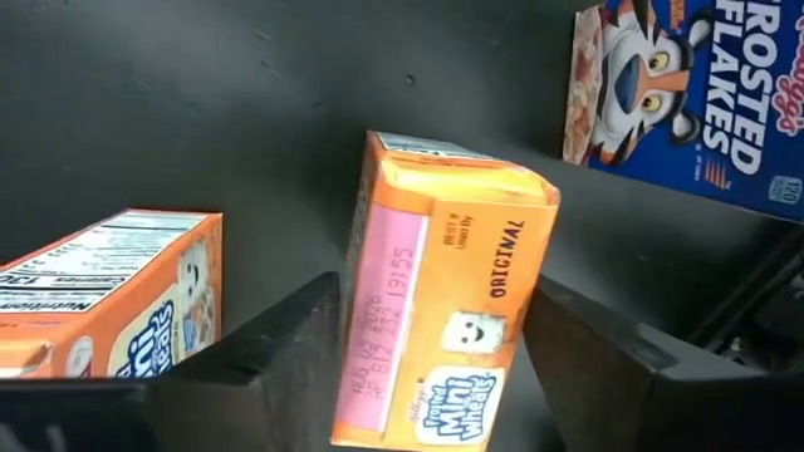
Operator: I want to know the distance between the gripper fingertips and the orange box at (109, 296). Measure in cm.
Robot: 8.8
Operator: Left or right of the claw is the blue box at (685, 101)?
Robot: right
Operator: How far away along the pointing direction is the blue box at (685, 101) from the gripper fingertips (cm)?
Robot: 4.6
